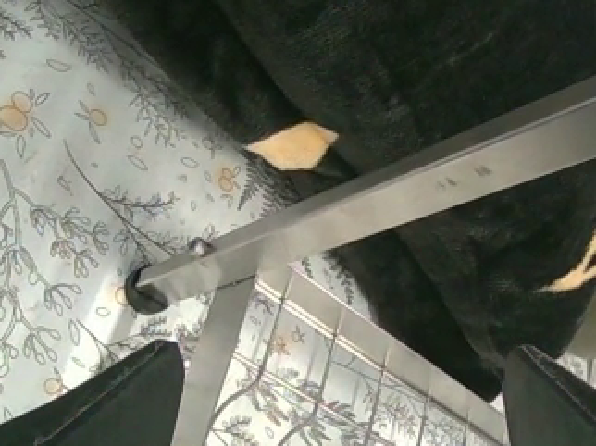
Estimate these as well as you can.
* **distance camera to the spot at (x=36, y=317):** 31.6 cm
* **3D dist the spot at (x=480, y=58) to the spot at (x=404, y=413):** 24.1 cm
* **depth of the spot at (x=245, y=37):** 34.9 cm
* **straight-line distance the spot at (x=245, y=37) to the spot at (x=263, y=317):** 14.9 cm
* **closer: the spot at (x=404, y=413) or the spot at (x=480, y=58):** The spot at (x=480, y=58)
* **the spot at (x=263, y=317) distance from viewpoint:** 40.0 cm
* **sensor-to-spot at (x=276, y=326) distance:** 40.4 cm
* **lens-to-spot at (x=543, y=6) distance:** 30.4 cm
